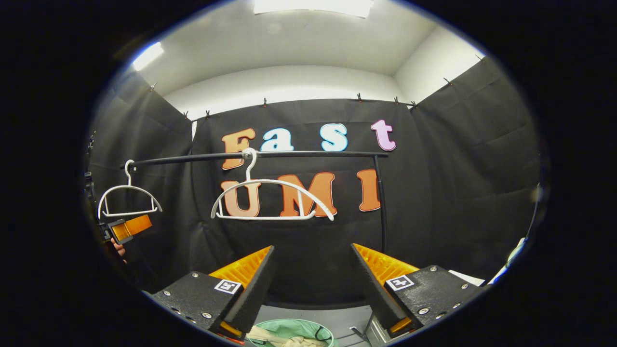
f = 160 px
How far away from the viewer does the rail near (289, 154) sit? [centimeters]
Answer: 41.7 centimeters
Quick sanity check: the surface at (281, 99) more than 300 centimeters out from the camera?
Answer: no
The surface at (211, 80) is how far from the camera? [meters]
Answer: 1.415 meters
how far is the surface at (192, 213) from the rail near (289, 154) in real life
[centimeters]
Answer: 95.7 centimeters
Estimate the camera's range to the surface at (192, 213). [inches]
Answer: 32.7 inches
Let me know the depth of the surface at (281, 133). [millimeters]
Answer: 1055 millimeters
